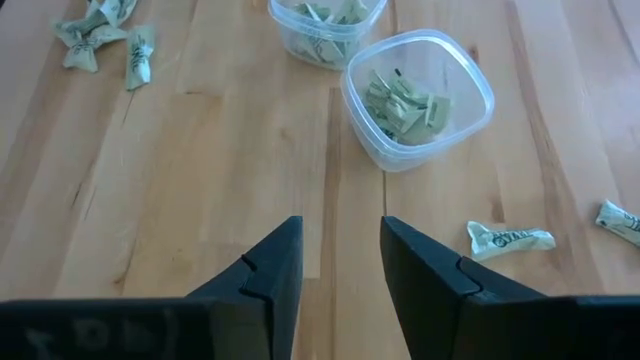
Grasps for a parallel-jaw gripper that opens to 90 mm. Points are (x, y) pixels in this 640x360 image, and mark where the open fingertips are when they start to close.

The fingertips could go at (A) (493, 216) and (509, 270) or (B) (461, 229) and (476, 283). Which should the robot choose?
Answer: A

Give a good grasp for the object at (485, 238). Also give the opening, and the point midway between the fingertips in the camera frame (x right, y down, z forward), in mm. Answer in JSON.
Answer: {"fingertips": [[494, 214], [513, 269]], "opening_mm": 38, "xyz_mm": [129, 43, 224]}

